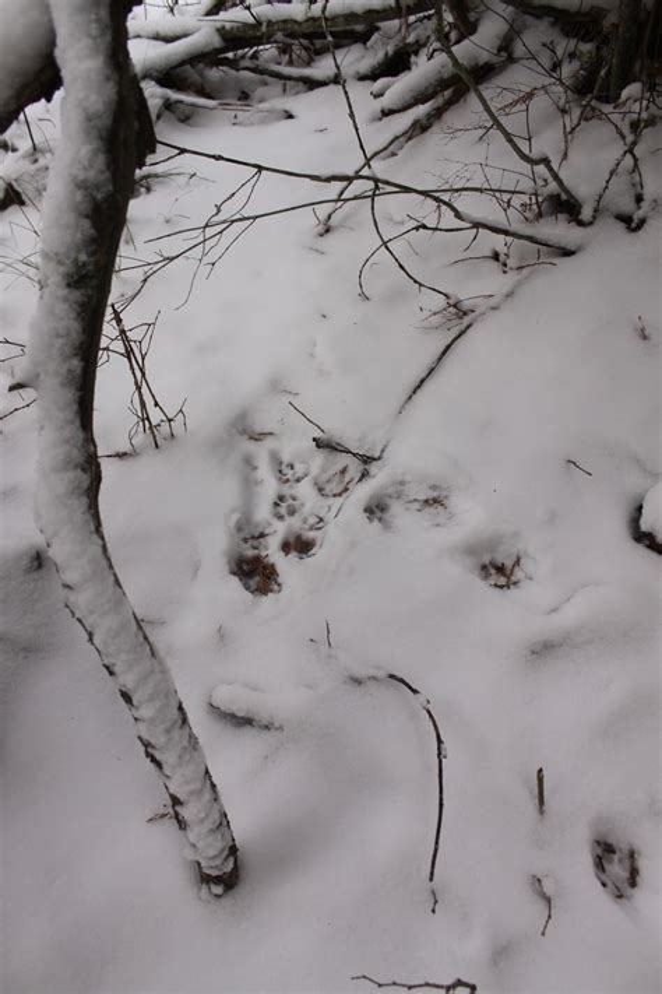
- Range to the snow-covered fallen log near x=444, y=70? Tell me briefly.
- That's 246 centimetres.
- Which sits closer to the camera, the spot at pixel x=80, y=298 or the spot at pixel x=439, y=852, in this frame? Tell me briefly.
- Pretty sure it's the spot at pixel x=80, y=298.
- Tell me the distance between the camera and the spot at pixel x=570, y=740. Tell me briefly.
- 147 centimetres, roughly.
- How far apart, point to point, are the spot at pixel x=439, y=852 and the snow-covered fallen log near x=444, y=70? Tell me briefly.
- That's roughly 229 centimetres.
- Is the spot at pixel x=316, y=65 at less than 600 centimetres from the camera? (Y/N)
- Y
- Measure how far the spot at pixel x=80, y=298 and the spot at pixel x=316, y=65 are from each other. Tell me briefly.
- Just about 287 centimetres.
